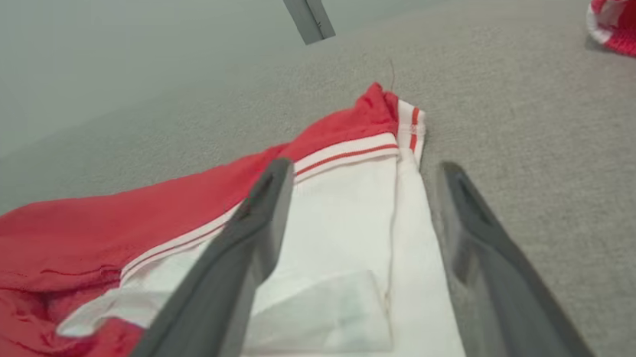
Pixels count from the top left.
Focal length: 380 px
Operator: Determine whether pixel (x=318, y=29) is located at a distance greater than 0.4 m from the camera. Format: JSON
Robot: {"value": true}
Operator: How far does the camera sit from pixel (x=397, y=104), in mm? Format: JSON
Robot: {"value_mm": 211}
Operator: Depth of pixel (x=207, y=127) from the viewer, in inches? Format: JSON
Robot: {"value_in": 13.7}
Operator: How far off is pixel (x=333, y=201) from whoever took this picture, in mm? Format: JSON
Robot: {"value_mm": 186}
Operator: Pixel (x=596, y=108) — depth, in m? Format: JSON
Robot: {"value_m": 0.172}
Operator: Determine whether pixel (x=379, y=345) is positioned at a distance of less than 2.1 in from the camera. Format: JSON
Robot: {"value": false}
